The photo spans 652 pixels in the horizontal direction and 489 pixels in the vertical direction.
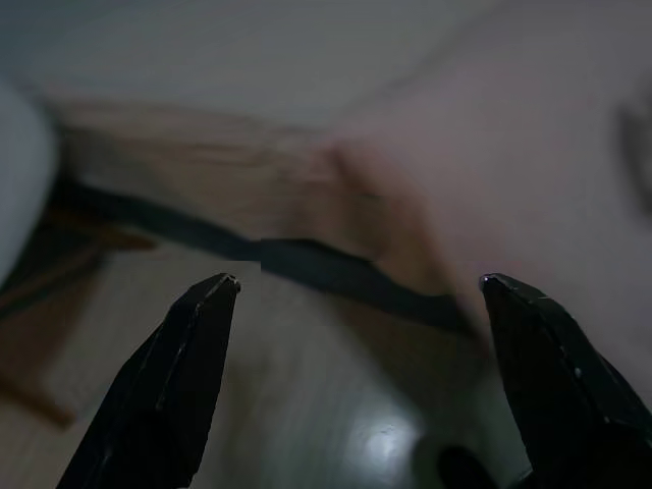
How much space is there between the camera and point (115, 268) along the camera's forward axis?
33.04 inches

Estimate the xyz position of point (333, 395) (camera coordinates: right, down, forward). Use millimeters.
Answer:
(2, 271, 745)

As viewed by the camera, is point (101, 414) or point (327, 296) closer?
point (101, 414)

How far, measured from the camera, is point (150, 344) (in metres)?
0.080

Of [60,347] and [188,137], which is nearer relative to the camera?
[188,137]

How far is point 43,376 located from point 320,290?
21.62 inches

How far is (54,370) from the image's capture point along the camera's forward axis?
2.575 ft

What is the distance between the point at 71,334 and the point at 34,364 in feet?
0.280

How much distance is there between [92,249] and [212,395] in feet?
2.926

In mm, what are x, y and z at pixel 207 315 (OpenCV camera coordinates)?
(-26, 15, 87)

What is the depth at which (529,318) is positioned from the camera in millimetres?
86

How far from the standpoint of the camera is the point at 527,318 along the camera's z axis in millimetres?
86

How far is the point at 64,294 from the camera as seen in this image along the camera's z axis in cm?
82.6

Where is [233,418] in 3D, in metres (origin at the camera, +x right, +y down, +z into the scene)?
(-0.175, 0.310, 0.740)

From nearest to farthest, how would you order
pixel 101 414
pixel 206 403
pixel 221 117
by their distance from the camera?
pixel 101 414 → pixel 206 403 → pixel 221 117

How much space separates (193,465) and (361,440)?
2.313 feet

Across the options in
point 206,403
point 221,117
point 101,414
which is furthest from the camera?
point 221,117

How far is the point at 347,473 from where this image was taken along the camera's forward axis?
68.4 cm

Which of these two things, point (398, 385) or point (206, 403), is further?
point (398, 385)

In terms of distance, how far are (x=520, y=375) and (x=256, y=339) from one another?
2.440 ft

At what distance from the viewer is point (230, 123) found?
1.557 ft

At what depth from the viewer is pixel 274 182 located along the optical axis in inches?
19.91
